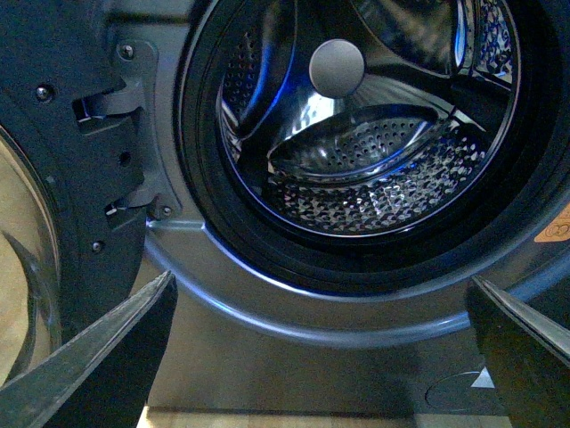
Taking depth into account, the surface at column 426, row 409 and the surface at column 305, row 148 are 0.536 meters apart.
As far as I can tell, the surface at column 305, row 148 is 0.766 meters from the camera.
Checking the surface at column 431, row 355 against the surface at column 426, row 409, the farther from the camera turns out to be the surface at column 426, row 409.
The surface at column 134, row 59 and the surface at column 130, row 110 sit about 0.040 meters from each other.
The estimated depth of the surface at column 101, row 53 from the camera is 0.247 meters.
